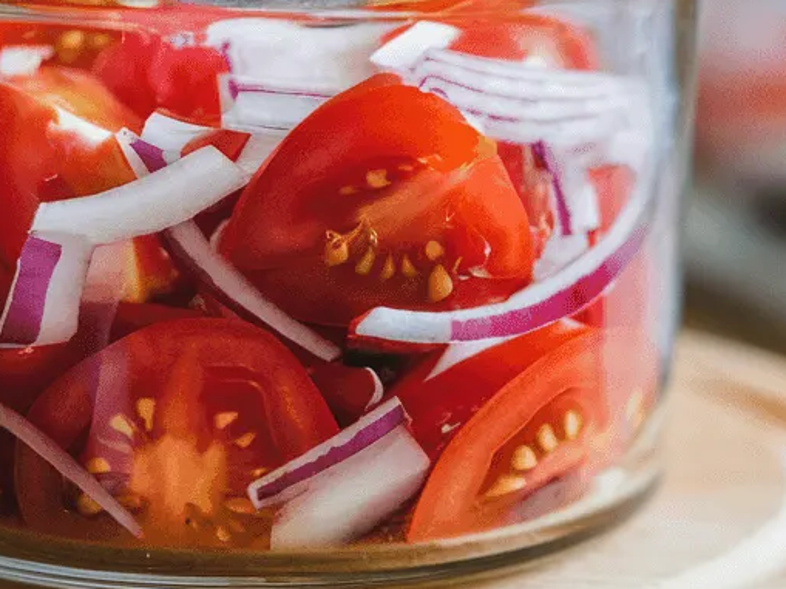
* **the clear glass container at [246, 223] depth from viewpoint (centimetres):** 37.4
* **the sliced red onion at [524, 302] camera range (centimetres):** 38.8
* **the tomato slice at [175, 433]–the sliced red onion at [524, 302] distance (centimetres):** 4.8
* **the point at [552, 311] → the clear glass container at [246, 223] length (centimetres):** 4.4
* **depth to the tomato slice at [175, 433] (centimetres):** 37.8
